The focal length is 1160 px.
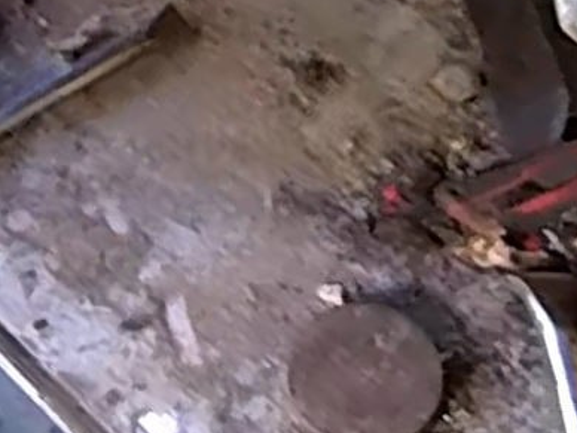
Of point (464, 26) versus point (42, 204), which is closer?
point (42, 204)

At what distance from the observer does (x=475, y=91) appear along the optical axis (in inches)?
28.83

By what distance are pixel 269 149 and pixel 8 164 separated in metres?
0.160

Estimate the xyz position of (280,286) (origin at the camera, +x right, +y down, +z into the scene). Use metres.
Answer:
(-0.005, 0.040, 0.661)

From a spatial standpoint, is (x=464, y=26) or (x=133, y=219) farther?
(x=464, y=26)

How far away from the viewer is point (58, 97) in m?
0.732

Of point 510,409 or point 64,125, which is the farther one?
point 64,125

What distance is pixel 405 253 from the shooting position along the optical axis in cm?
67.3

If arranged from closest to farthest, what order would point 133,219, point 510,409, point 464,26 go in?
point 510,409 → point 133,219 → point 464,26

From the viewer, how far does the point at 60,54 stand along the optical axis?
74.7 centimetres

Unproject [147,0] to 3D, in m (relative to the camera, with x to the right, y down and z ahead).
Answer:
(-0.094, -0.143, 0.781)

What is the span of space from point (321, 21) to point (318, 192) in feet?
0.451

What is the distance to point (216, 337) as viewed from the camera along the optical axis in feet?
2.114

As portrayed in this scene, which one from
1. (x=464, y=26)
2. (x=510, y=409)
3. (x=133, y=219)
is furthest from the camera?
(x=464, y=26)

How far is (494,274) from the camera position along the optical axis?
0.661m

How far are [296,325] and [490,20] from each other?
0.832 feet

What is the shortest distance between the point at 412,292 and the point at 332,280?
0.152 feet

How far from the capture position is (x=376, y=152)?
2.336 ft

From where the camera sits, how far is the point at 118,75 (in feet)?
2.423

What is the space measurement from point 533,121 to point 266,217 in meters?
0.174

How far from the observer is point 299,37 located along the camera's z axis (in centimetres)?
76.3

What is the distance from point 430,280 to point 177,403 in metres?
0.161

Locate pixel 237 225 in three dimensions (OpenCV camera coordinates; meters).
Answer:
(-0.030, 0.005, 0.685)
